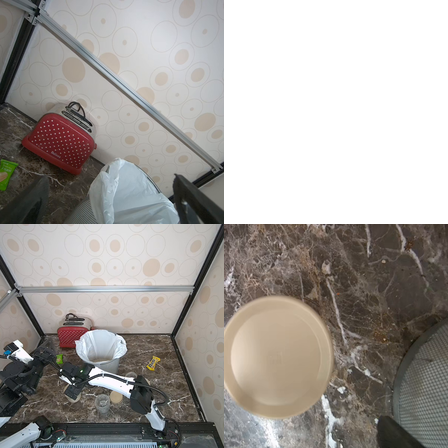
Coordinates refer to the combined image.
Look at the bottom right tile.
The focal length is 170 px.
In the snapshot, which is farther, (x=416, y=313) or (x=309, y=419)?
(x=416, y=313)

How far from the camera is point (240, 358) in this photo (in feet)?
0.350

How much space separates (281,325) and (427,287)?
0.710ft

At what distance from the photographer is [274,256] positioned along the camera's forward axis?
210mm

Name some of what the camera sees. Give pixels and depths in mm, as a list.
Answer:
- lid [275,356]: 112 mm

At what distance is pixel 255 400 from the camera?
11.2 cm

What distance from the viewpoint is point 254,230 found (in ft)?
0.661

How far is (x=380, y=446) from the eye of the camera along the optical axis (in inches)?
4.12

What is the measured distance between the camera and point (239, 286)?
20.2 centimetres

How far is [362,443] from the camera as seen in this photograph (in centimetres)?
25.5

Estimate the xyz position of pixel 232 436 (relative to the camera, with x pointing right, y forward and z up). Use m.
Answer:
(-0.140, 0.215, -0.127)

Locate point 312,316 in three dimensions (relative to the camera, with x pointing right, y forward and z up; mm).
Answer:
(-16, 115, 12)

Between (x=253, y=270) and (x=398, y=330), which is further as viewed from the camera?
(x=398, y=330)

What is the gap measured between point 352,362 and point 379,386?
0.047 m

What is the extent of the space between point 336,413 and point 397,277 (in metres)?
0.183

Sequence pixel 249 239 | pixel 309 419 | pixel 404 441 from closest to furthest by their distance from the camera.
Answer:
pixel 404 441
pixel 249 239
pixel 309 419

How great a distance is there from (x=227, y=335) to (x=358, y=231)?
0.205 metres

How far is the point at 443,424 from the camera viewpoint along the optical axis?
17.9cm
